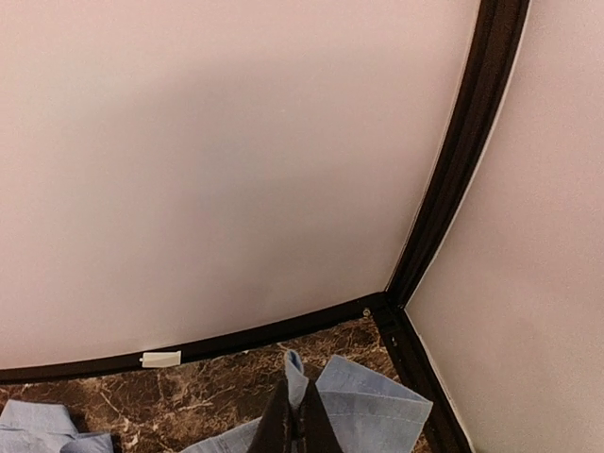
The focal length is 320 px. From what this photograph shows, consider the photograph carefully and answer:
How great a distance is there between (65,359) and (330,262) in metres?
0.433

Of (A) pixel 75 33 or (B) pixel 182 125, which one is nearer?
(A) pixel 75 33

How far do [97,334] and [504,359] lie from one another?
50.8cm

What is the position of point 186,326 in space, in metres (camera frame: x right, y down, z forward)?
(-0.145, 0.134, 0.409)

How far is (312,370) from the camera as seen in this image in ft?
1.318

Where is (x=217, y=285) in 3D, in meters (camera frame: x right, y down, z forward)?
(-0.088, 0.068, 0.364)

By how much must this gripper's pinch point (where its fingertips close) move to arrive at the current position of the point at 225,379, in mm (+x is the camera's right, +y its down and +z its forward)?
(-91, 150, 296)

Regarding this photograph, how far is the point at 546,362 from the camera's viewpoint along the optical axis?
0.742 feet

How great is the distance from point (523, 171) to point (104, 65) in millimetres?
338

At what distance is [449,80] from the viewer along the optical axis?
0.821ft

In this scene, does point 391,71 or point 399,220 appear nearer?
point 391,71

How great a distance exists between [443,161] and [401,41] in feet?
0.456

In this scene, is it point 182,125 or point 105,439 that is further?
point 105,439

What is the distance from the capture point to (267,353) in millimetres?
417

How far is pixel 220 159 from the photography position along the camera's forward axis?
0.814ft

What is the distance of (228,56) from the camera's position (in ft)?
0.626

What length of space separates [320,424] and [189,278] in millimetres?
300

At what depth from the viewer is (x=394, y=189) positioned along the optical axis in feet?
1.102

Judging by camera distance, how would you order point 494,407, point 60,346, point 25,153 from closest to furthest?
1. point 25,153
2. point 494,407
3. point 60,346

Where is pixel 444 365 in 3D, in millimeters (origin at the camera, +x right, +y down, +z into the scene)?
(222, 204, 410)

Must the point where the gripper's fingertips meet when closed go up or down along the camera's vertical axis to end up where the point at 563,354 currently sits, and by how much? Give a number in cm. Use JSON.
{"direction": "down", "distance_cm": 6.4}

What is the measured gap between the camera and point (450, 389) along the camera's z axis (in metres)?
0.398

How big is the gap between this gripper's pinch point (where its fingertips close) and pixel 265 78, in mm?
196

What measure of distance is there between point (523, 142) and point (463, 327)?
245 mm

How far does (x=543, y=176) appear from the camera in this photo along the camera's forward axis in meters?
0.215

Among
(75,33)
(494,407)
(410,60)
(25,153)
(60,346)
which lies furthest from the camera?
(60,346)

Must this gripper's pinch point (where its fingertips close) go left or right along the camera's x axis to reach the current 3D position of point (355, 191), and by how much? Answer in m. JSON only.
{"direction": "right", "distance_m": 0.062}
